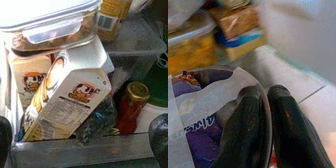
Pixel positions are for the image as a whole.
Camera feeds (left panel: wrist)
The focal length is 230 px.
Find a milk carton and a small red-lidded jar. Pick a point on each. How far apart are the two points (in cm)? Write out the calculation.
Milk carton: pixel (64, 97), depth ≈ 31.4 cm
Small red-lidded jar: pixel (132, 104), depth ≈ 36.4 cm
Gap across the image ≈ 10.8 cm
Depth gap = 36.4 - 31.4 = 5.0 cm
Total distance = sqrt(gap across the image^2 + depth gap^2) = sqrt(10.8^2 + 5.0^2) = 11.9 cm
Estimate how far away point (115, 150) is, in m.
0.446
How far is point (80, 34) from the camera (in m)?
0.290
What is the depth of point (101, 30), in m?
0.345
